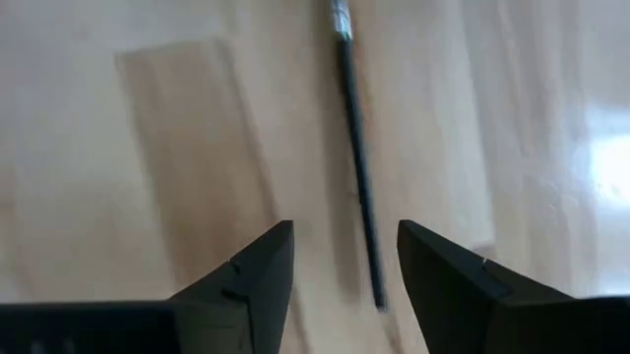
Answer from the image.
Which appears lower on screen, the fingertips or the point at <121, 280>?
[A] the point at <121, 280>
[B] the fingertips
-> A
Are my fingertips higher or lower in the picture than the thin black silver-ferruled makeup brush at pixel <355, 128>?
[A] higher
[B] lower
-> B
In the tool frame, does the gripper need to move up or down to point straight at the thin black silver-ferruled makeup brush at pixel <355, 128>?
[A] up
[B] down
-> A
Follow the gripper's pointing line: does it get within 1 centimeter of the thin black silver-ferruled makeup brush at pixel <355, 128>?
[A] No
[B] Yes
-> A
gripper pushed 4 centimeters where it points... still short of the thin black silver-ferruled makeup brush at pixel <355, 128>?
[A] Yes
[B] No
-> B
